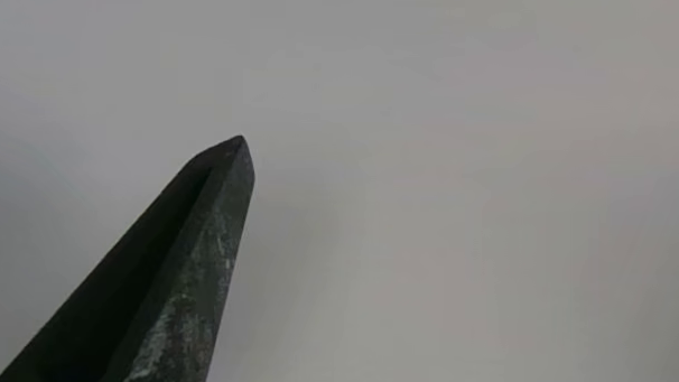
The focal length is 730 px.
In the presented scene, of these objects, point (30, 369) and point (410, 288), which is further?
point (410, 288)

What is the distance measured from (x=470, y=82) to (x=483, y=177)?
45 millimetres

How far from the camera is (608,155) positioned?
11.99 inches

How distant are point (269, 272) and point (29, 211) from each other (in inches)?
3.70

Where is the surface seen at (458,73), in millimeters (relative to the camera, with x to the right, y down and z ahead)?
(53, -52, 318)

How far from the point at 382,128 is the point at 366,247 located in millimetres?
52

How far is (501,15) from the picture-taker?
1.074 ft

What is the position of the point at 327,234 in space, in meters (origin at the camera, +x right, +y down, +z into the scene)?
(-0.004, 0.017, 0.295)

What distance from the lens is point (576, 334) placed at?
28.0cm

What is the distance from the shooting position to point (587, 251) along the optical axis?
11.44 inches

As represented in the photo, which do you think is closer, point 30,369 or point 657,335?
point 30,369

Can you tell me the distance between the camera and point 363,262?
0.953ft

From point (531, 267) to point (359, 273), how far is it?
0.231ft

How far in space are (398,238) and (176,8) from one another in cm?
14.0

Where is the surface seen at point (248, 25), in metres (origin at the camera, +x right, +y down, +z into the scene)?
(-0.038, -0.072, 0.326)

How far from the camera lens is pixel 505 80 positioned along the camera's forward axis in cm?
31.7

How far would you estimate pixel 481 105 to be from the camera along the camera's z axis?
312 millimetres

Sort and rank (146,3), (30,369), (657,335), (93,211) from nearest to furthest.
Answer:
1. (30,369)
2. (657,335)
3. (93,211)
4. (146,3)

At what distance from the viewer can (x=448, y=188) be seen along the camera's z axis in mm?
300

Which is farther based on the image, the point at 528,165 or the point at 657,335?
the point at 528,165

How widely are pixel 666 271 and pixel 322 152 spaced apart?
15.3cm

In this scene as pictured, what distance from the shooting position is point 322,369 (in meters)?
0.28

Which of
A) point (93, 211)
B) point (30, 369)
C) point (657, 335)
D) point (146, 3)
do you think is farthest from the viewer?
point (146, 3)
